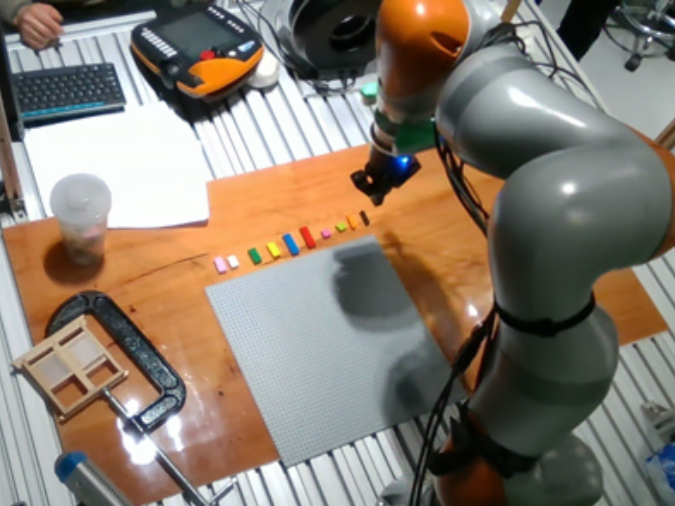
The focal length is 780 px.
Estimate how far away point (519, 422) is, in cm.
90.4
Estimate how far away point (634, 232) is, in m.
0.762
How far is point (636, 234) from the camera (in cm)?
76.3
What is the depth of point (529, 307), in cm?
82.0
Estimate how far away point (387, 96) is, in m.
1.144
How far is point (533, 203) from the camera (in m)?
0.767
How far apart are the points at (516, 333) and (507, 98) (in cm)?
26.7
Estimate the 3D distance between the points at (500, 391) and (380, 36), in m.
0.511
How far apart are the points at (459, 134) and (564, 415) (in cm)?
34.8
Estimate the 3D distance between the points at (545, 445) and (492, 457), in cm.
6.1
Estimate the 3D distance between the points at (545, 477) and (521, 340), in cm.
20.2
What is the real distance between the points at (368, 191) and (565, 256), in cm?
59.9
